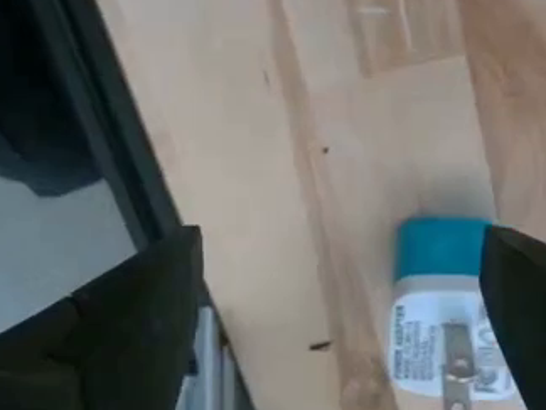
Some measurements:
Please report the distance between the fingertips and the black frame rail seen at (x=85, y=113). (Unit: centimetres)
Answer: Something like 10.4cm.
